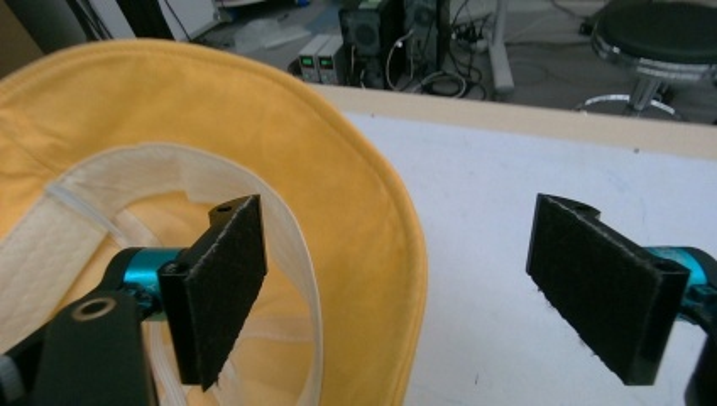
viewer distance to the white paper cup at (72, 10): Not visible
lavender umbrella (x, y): No lavender umbrella in view
